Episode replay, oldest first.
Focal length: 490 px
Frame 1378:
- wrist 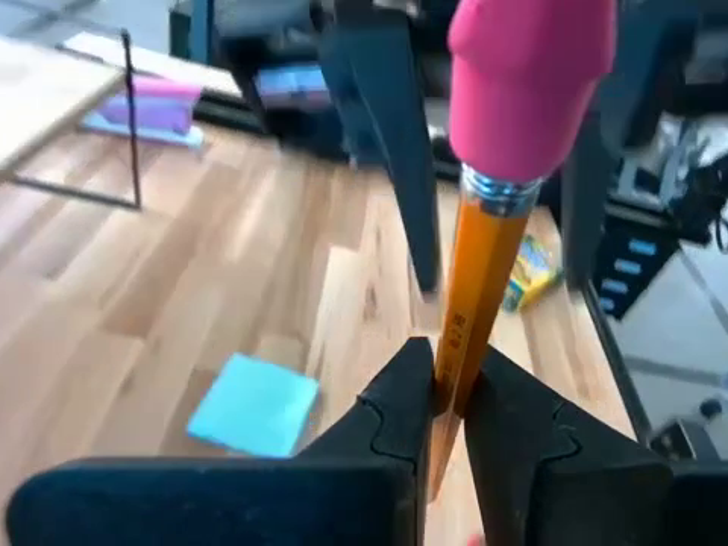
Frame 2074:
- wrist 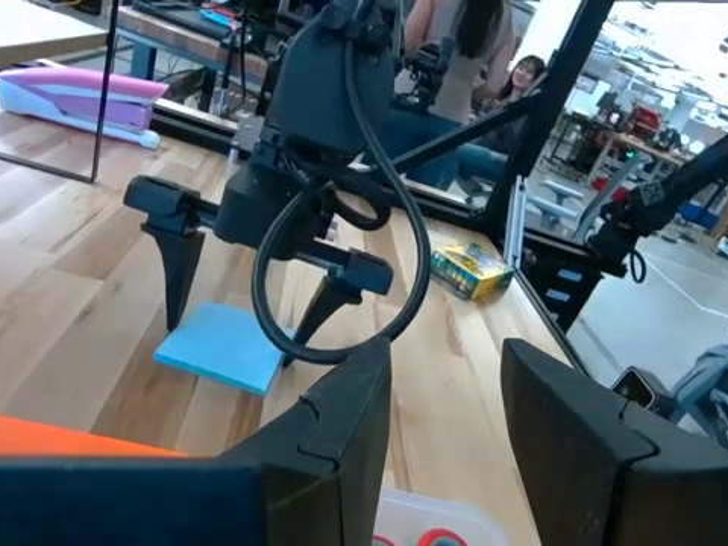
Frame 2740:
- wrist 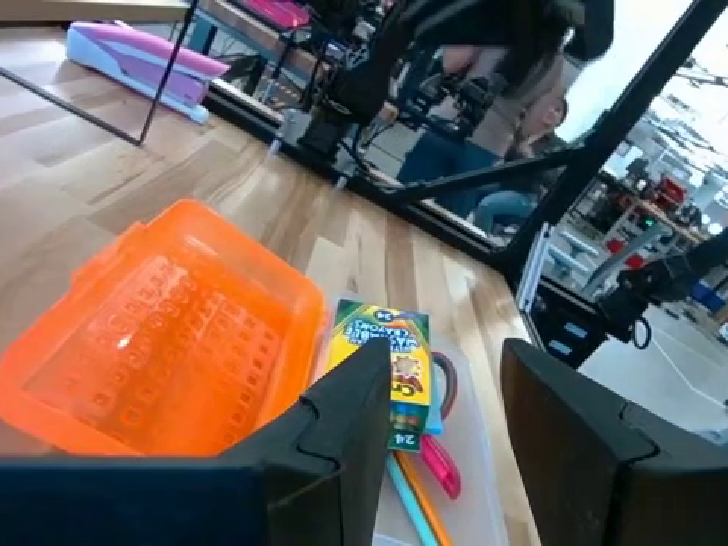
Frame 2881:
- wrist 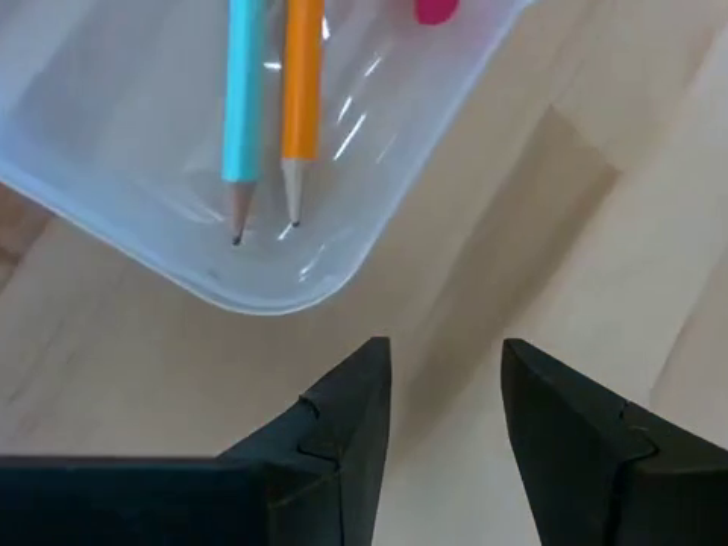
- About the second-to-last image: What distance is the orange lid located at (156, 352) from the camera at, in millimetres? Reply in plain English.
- 318 millimeters.
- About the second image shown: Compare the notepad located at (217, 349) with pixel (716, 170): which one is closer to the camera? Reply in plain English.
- The notepad located at (217, 349), I think.
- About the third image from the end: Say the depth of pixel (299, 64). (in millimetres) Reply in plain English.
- Estimated at 272 millimeters.
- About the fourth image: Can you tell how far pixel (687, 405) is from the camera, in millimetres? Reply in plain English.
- Roughly 156 millimeters.
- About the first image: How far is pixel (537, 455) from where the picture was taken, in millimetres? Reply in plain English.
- Roughly 59 millimeters.
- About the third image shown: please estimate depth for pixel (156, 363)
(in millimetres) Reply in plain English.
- Approximately 312 millimeters.
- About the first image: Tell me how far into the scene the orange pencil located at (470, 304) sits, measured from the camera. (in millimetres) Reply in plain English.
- Estimated at 71 millimeters.
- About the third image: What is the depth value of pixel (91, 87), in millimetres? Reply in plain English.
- Around 593 millimeters.
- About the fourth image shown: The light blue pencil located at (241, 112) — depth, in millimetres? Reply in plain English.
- About 102 millimeters from the camera.
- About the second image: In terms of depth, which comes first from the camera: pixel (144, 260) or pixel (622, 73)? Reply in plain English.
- Pixel (144, 260) sits closer.
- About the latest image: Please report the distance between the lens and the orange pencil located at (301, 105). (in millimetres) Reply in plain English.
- 104 millimeters.
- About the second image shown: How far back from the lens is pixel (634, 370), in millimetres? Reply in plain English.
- It's about 433 millimeters away.
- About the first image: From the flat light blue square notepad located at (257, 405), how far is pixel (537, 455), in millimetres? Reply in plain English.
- Estimated: 357 millimeters.
